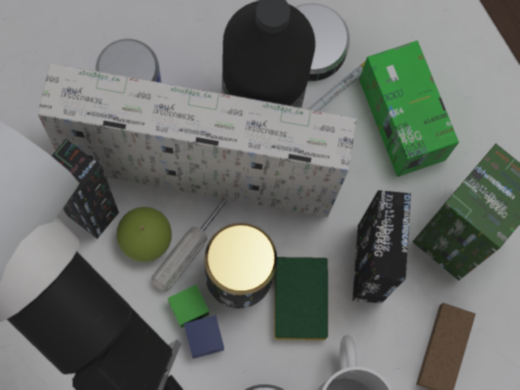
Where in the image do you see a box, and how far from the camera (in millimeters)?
(200, 139), 1097 millimeters

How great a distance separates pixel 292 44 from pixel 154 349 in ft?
1.072

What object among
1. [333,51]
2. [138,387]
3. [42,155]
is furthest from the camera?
[333,51]

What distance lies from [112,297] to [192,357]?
406 millimetres

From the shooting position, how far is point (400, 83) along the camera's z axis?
1257mm

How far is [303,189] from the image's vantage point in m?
1.196

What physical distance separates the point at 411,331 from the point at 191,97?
374 mm

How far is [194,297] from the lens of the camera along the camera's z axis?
124.2 cm

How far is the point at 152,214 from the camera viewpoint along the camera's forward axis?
1240mm

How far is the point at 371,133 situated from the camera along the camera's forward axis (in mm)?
1323

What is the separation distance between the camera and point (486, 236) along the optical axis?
110.2 centimetres

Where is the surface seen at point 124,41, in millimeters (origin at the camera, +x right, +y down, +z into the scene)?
(-141, -159, 1208)

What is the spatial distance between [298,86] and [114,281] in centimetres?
31.8

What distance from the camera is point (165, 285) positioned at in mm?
1253

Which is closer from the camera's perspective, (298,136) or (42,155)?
(42,155)

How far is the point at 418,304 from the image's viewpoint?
1279mm

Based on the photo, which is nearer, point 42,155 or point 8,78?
point 42,155

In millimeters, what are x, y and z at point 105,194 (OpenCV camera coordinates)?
(-157, 0, 1178)
